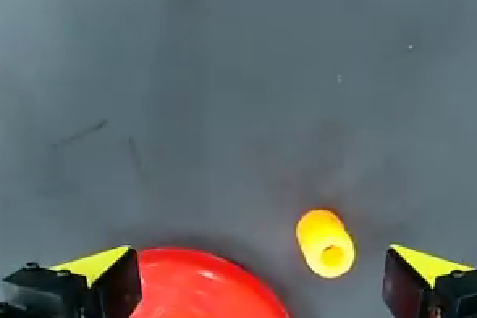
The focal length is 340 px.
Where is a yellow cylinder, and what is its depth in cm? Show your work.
Location: (327, 244)
Opposite edges: (302, 254), (347, 232)
Apparent span = sqrt((347 - 302)**2 + (254 - 232)**2) = 50 px
True span ~ 2.9 cm
Depth = focal length * true span / apparent span = 340 * 2.9 / 50 = 19.7 cm
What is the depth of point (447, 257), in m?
0.228
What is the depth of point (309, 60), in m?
0.227
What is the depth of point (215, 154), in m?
0.228
